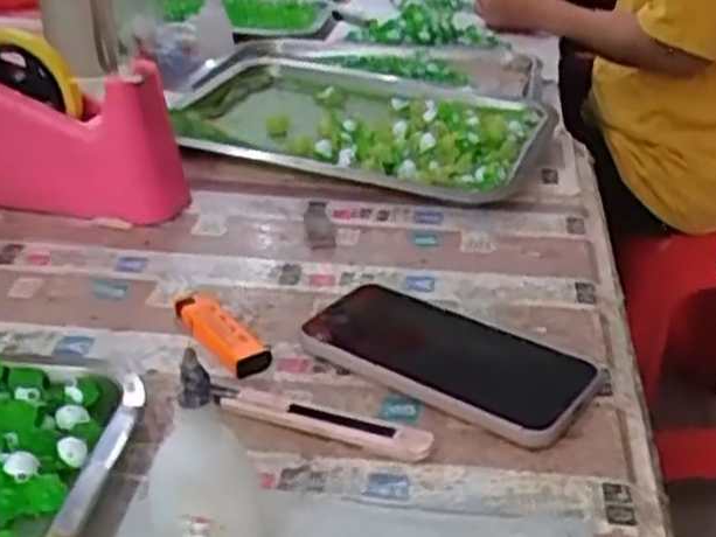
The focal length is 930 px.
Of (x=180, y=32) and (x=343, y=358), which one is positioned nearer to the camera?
(x=343, y=358)

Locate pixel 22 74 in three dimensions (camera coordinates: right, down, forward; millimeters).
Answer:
(-251, -146, 708)

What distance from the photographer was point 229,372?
1.707ft

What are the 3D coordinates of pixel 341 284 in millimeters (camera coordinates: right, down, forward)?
(-11, 10, 619)

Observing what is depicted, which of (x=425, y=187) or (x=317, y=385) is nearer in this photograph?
(x=317, y=385)

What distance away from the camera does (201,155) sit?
770 mm

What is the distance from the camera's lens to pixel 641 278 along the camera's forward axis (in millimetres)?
1291

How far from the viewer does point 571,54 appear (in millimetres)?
1293

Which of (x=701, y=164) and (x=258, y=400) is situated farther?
(x=701, y=164)

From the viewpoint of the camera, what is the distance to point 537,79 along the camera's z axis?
100.9 cm

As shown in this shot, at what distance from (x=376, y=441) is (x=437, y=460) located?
0.104 feet

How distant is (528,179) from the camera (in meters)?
0.73

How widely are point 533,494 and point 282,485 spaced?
0.12 m

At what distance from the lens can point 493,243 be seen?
2.152 feet

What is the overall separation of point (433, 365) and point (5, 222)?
365 mm

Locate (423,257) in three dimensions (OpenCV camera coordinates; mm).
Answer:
(45, -8, 636)

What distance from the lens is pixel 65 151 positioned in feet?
2.24

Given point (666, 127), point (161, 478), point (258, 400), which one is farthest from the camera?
point (666, 127)

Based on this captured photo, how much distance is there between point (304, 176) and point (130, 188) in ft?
0.44

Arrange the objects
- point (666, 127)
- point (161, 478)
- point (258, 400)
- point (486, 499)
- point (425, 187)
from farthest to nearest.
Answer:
1. point (666, 127)
2. point (425, 187)
3. point (258, 400)
4. point (486, 499)
5. point (161, 478)

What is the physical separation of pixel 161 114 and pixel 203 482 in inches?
15.84

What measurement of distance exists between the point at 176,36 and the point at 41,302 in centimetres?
50.4

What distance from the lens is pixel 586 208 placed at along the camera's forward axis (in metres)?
0.72
